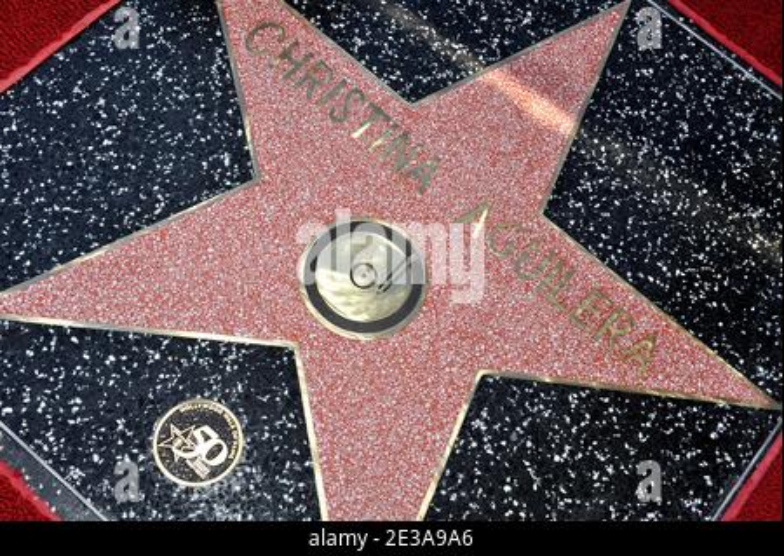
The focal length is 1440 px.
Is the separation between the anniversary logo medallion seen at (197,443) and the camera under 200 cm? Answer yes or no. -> Yes.
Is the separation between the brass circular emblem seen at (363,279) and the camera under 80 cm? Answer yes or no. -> No.
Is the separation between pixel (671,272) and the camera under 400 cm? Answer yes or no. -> Yes.
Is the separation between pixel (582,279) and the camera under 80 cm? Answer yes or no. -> No.
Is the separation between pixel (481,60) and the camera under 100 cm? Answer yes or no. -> No.
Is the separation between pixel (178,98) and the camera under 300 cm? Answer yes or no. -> Yes.
